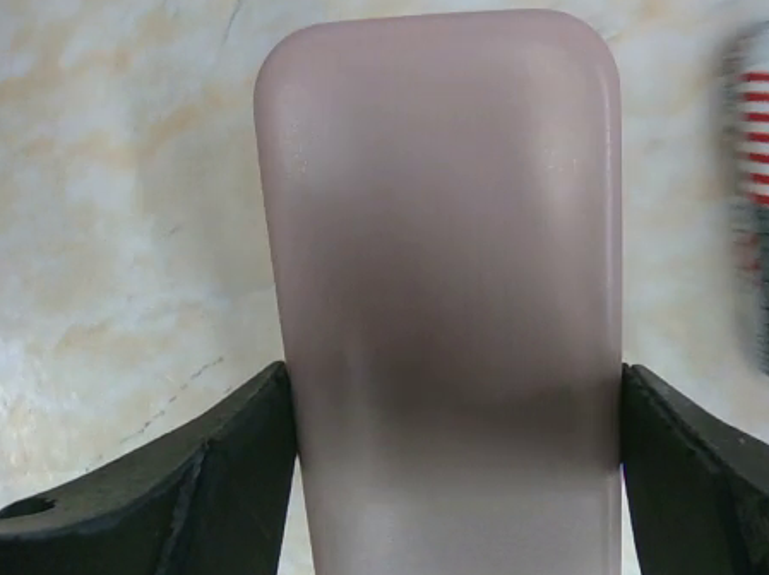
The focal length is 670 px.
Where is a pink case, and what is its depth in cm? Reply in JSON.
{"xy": [442, 314], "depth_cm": 13.4}
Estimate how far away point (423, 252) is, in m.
0.132
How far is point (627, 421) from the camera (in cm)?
13.4
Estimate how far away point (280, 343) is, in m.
0.255
